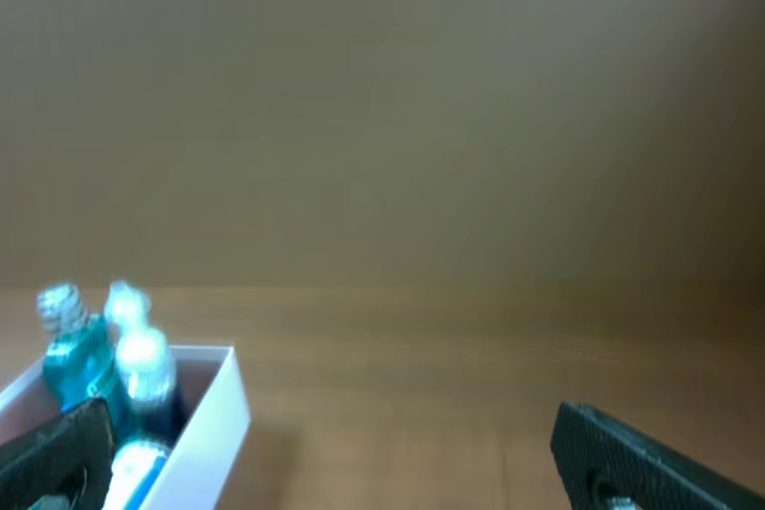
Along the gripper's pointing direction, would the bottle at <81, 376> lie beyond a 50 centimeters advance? no
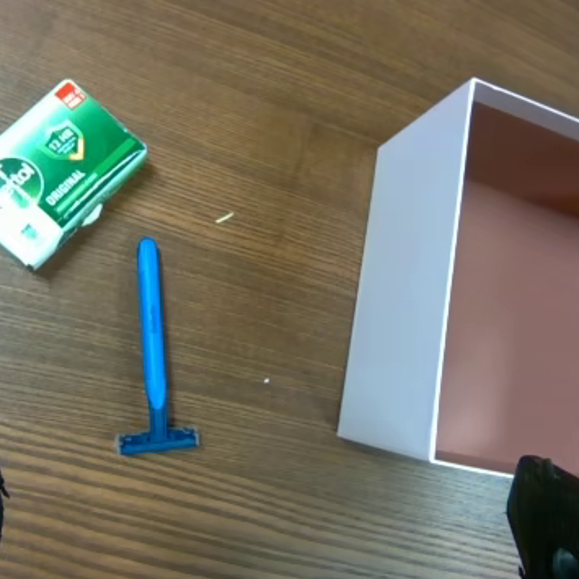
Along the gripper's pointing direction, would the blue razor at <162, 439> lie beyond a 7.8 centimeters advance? yes
